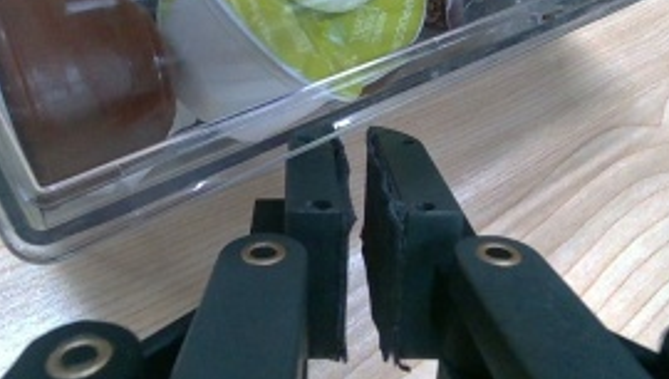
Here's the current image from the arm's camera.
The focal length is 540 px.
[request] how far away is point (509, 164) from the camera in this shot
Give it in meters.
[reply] 0.219
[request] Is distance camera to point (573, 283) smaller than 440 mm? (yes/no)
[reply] Yes.
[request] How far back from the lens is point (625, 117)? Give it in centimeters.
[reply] 25.3
